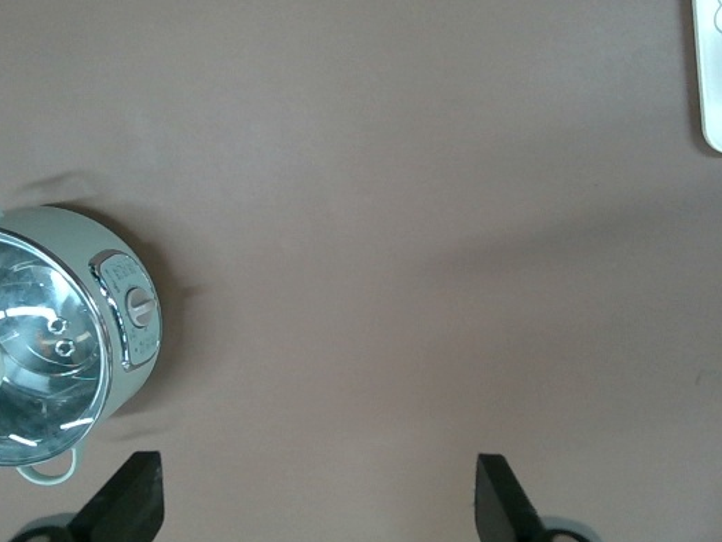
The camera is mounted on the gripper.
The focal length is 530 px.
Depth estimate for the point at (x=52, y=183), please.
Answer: Roughly 58.9 cm
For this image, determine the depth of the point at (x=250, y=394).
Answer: Roughly 63.5 cm
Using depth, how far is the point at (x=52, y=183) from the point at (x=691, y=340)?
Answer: Roughly 74.0 cm
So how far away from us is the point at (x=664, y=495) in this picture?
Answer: Roughly 64.3 cm
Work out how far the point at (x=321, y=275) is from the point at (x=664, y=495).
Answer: Roughly 49.5 cm
